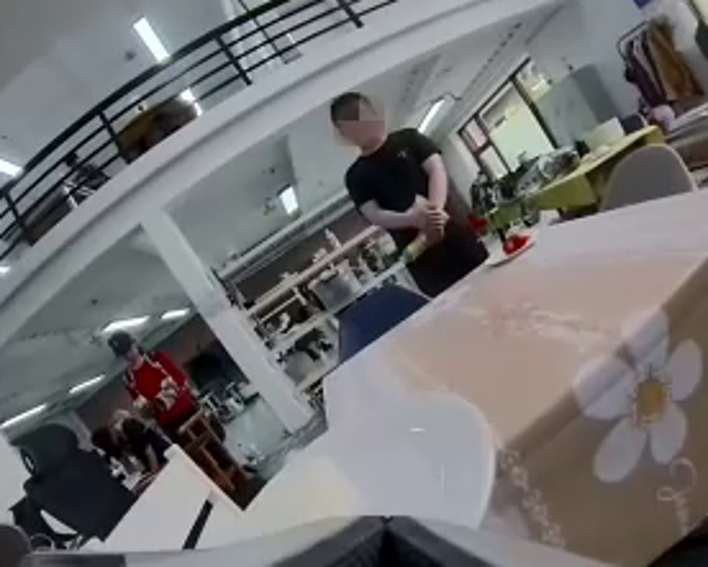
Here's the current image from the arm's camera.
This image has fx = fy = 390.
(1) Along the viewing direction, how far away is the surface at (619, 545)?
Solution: 30.1 cm
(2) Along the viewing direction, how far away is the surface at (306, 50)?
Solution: 359.4 cm
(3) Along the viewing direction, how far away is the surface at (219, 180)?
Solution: 375.7 cm
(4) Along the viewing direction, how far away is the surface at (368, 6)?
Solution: 358.1 cm
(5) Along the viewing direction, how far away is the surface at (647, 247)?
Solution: 43.5 cm
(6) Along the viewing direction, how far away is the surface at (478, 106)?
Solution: 524.2 cm
